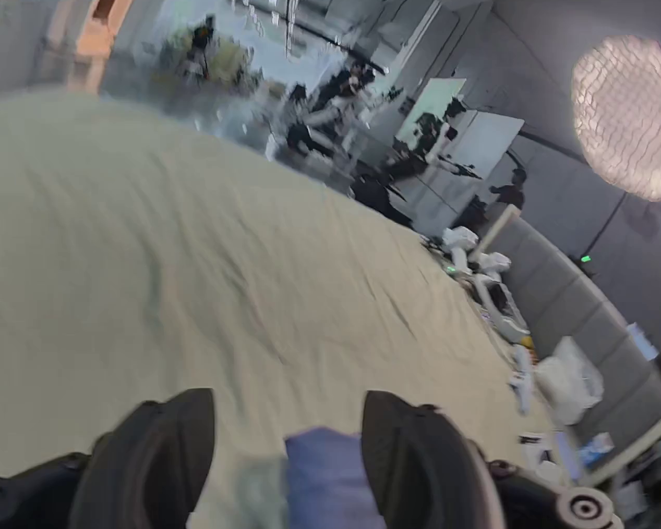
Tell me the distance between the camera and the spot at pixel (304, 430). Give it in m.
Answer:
About 0.26 m.
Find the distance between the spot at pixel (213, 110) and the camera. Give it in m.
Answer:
About 3.71 m.
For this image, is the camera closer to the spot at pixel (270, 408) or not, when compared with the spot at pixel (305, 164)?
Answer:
Yep.
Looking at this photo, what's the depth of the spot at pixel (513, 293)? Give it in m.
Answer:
About 1.13 m.
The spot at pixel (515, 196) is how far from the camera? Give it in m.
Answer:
About 3.64 m.
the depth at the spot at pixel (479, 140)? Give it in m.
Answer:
About 2.93 m.
